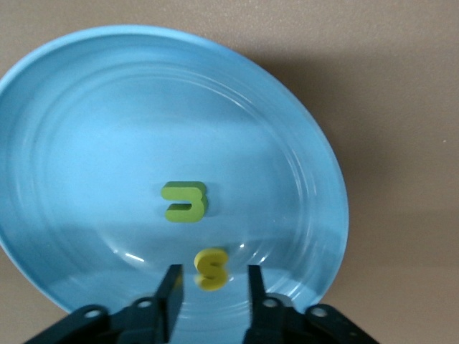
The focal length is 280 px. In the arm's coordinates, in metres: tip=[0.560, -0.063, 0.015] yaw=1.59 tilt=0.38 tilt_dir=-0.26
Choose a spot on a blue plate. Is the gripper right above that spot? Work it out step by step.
Blue plate: pixel (115, 112)
Where the gripper would land: (215, 274)
Offset right in the picture ≈ -0.051 m
Offset up in the picture ≈ 0.095 m
Picture right, in the arm's axes = (cos(yaw), sin(yaw)) = (cos(1.59), sin(1.59)) = (-0.019, 1.000)
Picture up, in the arm's axes = (-sin(yaw), cos(yaw)) = (-1.000, -0.019)
Move = offset right × picture right + offset up × picture up = -0.051 × (-0.019, 1.000) + 0.095 × (-1.000, -0.019) = (-0.094, -0.053) m
New position = tip + move = (0.560, -0.063) + (-0.094, -0.053) = (0.466, -0.116) m
Length of the move = √((-0.094)² + (-0.053)²) = 0.108 m
Lined up (within 0.02 m)? 0.108 ≥ 0.02, so no
